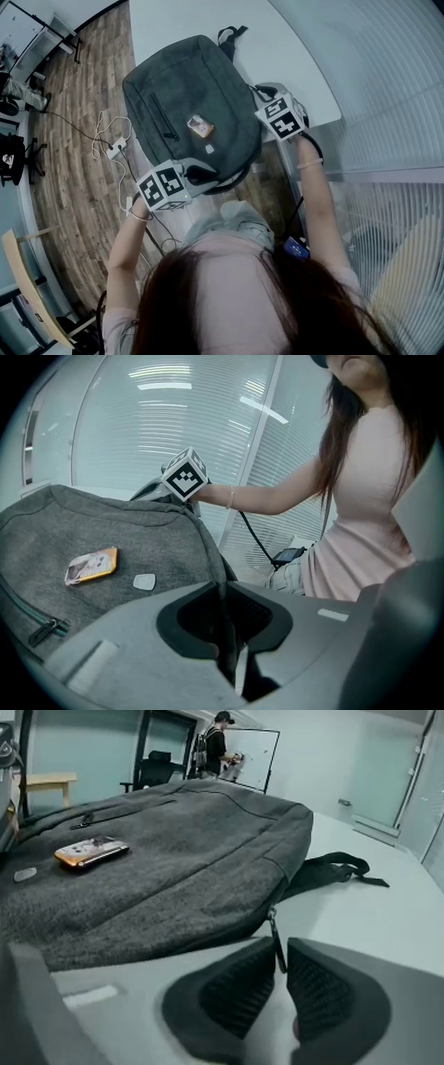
Prompt: Quick one: depth of the bag seen at (163, 867) in cm? Roughly is fine.
Response: 17 centimetres.

Prompt: Measure the straight-line distance from the point at (172, 789) to the bag seen at (163, 867). Answer in cm. Roughly is fine.
Response: 24 centimetres.

Prompt: From where this photo was taken, how far away is the point at (289, 777) in cm? Roughly is fine.
Response: 257 centimetres.

